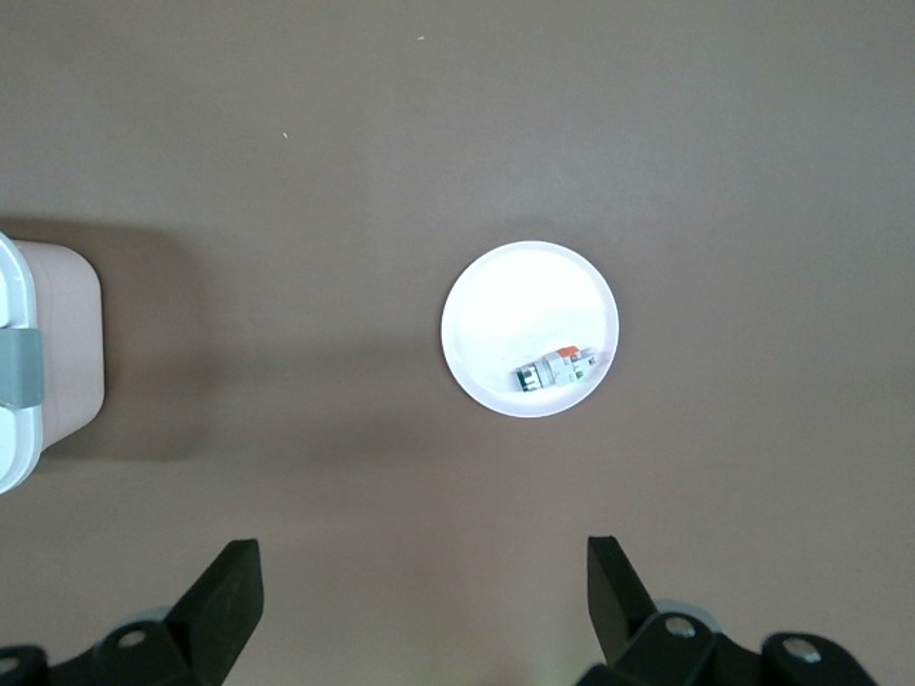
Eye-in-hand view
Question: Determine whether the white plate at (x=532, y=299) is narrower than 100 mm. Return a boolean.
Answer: False

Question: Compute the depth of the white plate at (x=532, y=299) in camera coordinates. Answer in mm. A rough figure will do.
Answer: 584 mm.

